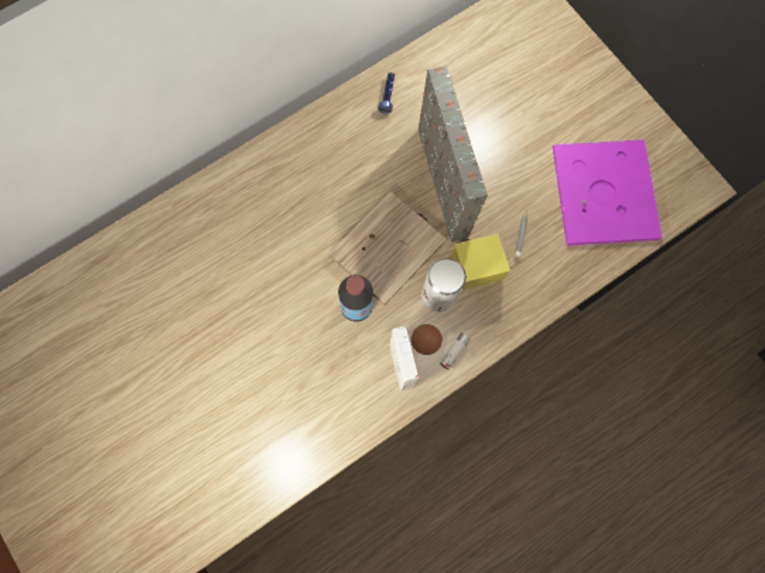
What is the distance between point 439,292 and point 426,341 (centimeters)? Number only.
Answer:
10
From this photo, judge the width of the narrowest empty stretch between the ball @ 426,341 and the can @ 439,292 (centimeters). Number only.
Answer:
3
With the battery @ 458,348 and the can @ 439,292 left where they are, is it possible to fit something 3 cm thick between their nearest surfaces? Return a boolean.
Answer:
true
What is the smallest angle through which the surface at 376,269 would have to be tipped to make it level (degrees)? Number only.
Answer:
7
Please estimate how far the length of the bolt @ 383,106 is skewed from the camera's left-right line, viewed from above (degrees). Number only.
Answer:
81
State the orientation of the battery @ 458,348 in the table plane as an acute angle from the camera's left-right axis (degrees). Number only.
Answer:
55
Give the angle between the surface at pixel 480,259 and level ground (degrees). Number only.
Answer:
0
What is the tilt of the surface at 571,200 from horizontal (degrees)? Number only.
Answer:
0
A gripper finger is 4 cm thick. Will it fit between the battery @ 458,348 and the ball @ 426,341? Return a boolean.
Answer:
false
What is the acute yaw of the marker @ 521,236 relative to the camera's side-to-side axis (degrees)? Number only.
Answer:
77
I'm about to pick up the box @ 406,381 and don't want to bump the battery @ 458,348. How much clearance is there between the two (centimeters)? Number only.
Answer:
6
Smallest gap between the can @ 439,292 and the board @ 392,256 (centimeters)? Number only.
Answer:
3
